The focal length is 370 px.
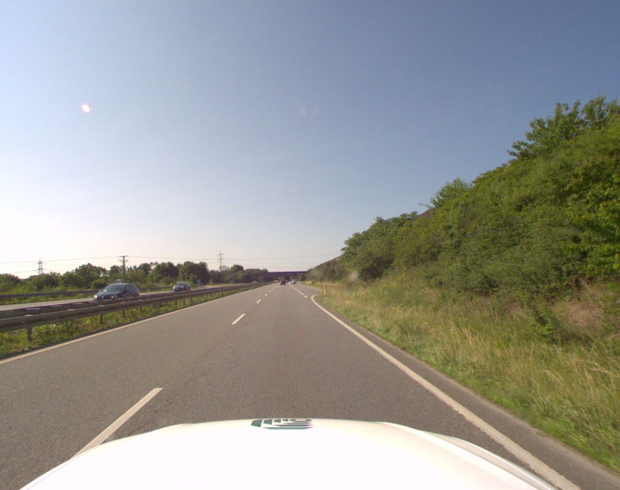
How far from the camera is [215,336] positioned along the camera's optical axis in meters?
9.90

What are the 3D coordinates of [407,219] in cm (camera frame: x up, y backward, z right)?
(242, -3925, 972)

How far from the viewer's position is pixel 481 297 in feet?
38.7

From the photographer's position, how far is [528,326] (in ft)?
25.6

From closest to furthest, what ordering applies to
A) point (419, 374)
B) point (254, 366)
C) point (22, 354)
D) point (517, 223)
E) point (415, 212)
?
point (419, 374) < point (254, 366) < point (22, 354) < point (517, 223) < point (415, 212)

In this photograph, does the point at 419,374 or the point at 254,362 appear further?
the point at 254,362

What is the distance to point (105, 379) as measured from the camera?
17.9 feet

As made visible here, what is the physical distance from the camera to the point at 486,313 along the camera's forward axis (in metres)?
11.5

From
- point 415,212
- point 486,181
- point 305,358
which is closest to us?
point 305,358

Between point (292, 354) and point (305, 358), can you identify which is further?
point (292, 354)

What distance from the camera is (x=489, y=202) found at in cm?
1419

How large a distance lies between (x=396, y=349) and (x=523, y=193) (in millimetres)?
6359

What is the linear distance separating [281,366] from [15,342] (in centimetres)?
766

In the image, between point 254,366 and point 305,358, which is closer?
point 254,366

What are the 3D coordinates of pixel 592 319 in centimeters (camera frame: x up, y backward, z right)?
(-157, -818, 581)

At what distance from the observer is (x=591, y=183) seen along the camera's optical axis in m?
9.09

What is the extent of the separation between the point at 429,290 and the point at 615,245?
31.7ft

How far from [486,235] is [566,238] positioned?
10.6 ft

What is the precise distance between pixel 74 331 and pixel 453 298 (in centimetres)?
1290

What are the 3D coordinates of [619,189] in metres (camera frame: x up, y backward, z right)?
(1.07, -8.35, 6.25)

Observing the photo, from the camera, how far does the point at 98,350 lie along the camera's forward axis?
7.70 m

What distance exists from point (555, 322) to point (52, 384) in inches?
383

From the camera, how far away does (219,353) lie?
755 cm
